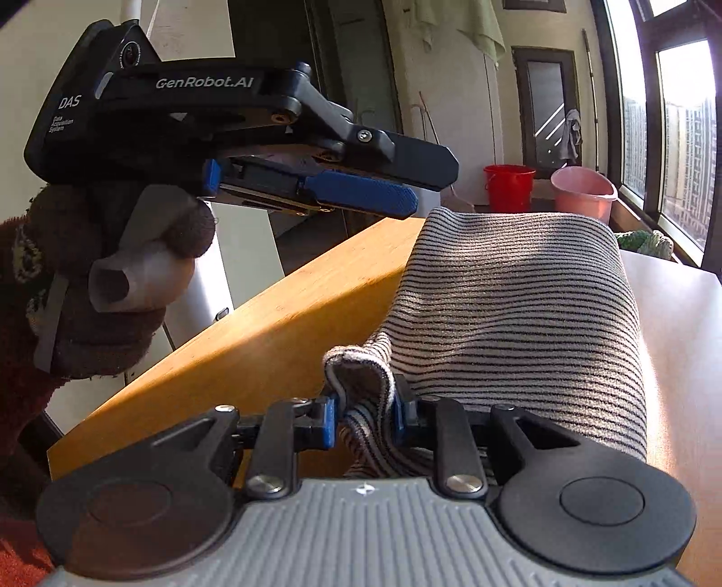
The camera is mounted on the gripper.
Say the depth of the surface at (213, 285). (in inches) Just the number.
18.0
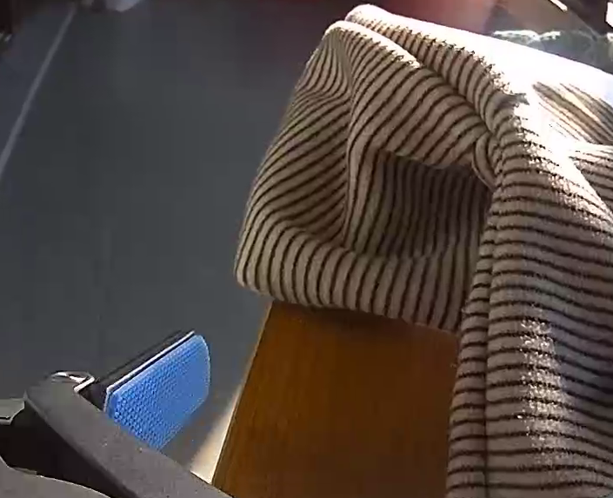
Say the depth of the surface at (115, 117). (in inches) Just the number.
50.7
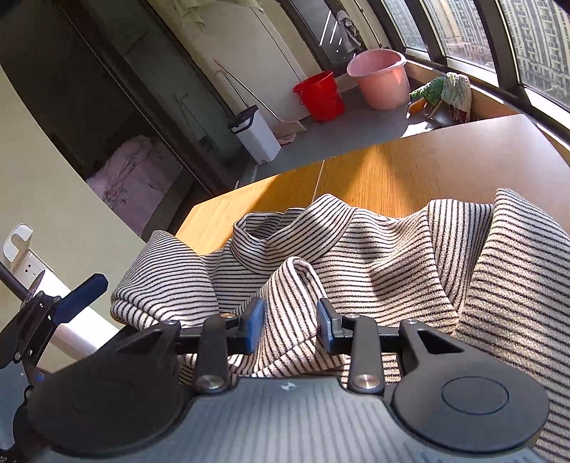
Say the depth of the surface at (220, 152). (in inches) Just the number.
79.7
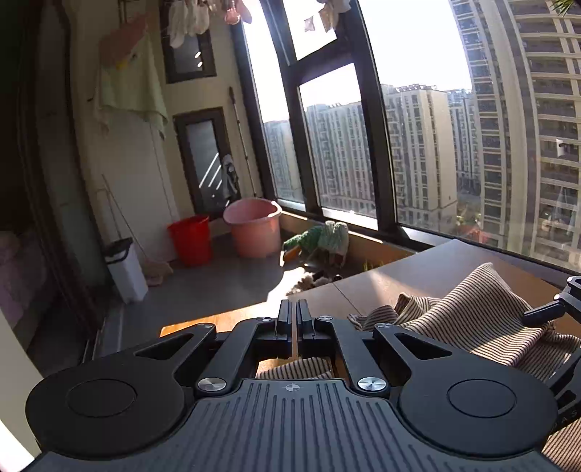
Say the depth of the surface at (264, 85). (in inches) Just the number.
77.6
